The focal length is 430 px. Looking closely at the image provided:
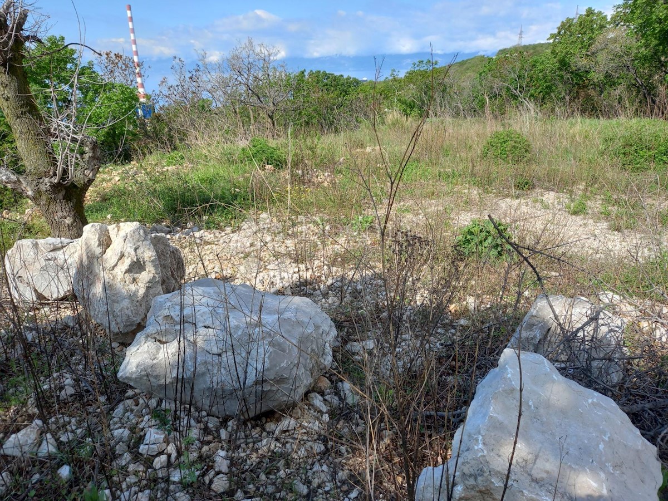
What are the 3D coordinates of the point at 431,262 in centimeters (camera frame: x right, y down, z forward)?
(69, 8, 301)

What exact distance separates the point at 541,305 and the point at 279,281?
210 centimetres

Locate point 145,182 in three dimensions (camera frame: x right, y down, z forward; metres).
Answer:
(-2.73, -0.98, 6.14)

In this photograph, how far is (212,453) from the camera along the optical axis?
2.06 m

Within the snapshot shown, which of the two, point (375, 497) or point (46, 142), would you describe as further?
point (46, 142)

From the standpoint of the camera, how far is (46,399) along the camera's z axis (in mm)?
2268

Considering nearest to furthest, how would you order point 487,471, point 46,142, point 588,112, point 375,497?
1. point 487,471
2. point 375,497
3. point 46,142
4. point 588,112

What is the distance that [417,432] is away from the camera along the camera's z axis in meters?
1.65

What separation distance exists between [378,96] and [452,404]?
12.7 metres

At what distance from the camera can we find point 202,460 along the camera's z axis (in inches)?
79.6

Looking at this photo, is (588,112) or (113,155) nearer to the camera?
(113,155)

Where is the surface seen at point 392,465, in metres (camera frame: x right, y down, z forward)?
(0.25, 0.91, 1.81)

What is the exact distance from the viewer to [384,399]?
2.00 meters

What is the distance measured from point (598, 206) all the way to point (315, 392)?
15.5 ft

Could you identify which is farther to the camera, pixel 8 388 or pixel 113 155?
pixel 113 155

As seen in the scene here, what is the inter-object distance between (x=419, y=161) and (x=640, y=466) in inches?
247

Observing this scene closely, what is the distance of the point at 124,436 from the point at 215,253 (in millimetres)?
2485

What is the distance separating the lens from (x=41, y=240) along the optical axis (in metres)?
3.34

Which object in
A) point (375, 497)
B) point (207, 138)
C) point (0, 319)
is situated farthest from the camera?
point (207, 138)

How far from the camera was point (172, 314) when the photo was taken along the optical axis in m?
2.36

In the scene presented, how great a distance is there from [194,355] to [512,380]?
4.82 ft

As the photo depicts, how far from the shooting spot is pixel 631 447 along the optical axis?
4.74ft

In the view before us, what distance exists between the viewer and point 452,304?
11.0 feet
